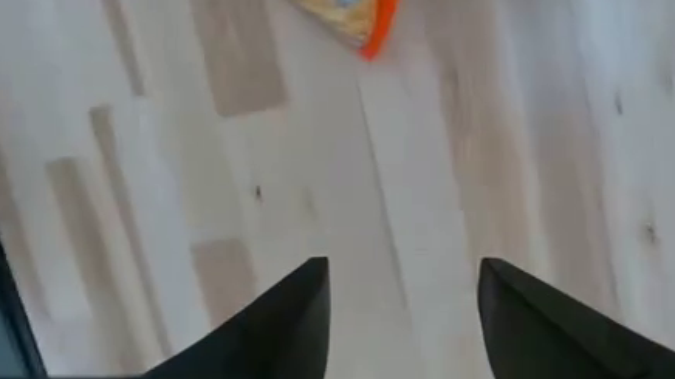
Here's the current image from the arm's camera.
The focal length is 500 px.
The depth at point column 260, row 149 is 312 millimetres.
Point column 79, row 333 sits 363 millimetres from the camera.
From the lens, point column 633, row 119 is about 266 millimetres away.
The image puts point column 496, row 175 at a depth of 286 millimetres.
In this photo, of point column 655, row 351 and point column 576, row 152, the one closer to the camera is point column 655, row 351.
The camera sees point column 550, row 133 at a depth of 276 millimetres.
